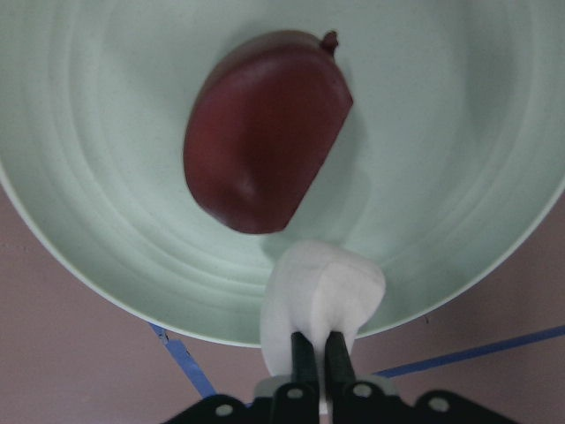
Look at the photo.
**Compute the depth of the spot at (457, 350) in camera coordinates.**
253 millimeters

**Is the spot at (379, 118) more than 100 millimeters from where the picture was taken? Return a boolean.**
true

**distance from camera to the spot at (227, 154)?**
123 millimeters

